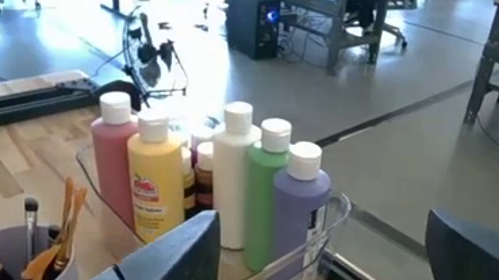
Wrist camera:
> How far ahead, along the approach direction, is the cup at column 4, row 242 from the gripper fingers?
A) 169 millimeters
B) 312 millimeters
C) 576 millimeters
A
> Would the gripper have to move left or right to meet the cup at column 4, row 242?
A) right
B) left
B
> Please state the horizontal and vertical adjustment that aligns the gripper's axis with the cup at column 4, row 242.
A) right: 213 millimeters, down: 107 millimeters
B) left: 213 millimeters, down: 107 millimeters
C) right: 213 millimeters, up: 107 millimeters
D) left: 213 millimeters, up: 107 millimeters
B
